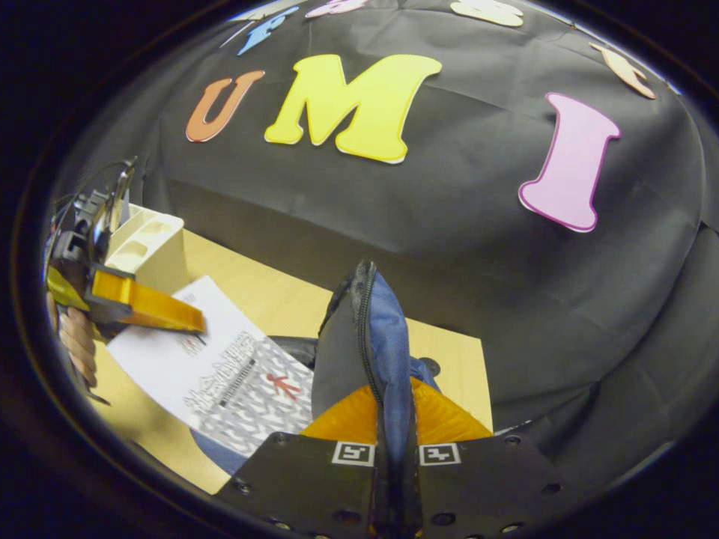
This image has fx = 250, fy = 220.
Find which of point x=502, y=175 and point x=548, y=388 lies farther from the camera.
Point x=548, y=388.
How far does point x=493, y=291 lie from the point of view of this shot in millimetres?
About 436 mm.
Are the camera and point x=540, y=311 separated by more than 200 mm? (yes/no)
Yes.
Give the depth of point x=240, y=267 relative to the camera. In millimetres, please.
About 606 mm.
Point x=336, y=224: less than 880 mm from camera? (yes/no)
Yes.
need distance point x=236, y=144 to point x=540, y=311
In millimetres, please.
About 849 mm.
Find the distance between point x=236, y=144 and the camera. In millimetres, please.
About 508 mm.
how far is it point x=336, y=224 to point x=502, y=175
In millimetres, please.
About 329 mm.
